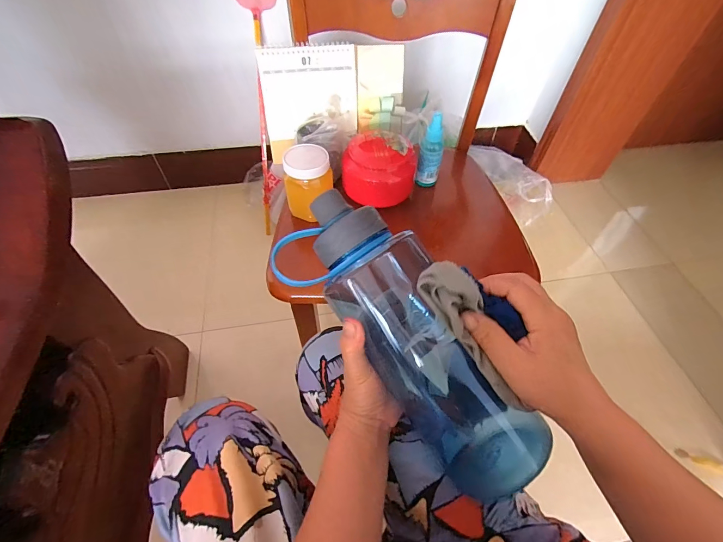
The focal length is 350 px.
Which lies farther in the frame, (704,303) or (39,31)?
(704,303)

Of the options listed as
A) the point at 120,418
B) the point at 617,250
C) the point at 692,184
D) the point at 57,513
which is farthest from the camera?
the point at 692,184

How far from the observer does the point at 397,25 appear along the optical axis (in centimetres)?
61.2

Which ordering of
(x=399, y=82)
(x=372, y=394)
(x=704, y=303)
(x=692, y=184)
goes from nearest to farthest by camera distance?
1. (x=372, y=394)
2. (x=399, y=82)
3. (x=704, y=303)
4. (x=692, y=184)

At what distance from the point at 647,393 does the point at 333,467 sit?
3.064 feet

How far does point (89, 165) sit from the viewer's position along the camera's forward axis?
1.023m

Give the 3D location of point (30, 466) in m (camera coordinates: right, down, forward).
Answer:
(-0.374, 0.221, 0.399)

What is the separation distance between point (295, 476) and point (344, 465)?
4.19 inches

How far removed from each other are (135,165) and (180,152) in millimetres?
141

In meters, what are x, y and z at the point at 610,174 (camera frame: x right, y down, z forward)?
(1.182, -0.457, 1.678)

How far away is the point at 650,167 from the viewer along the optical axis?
5.169 feet

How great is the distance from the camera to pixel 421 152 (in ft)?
2.061

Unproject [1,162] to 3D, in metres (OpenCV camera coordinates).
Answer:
(-0.360, -0.108, 0.352)

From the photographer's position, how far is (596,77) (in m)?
1.003

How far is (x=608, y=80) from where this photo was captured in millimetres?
1013

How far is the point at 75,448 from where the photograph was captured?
0.460 m

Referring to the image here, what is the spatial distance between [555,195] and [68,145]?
4.961ft

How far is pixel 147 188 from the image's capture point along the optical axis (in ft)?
3.853

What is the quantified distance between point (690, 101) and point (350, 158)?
1605 mm

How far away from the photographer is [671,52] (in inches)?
39.44

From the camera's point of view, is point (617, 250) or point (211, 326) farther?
point (617, 250)

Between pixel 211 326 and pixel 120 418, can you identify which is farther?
pixel 211 326

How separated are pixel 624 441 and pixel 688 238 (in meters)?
1.777
